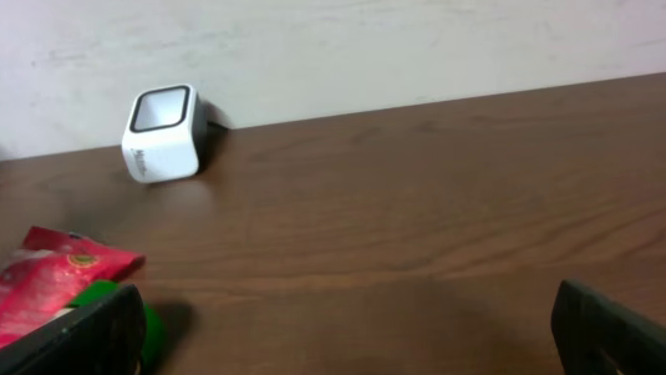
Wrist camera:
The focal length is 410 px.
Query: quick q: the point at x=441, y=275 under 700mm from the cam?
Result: Yes.
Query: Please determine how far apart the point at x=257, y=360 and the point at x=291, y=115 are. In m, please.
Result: About 0.402m apart.
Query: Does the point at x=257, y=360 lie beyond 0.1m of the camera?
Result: Yes.
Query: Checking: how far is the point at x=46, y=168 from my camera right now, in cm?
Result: Looks like 61.2cm.
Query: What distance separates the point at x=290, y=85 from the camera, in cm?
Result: Looks like 58.5cm.
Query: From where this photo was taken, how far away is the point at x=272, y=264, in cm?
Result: Around 35.8cm.
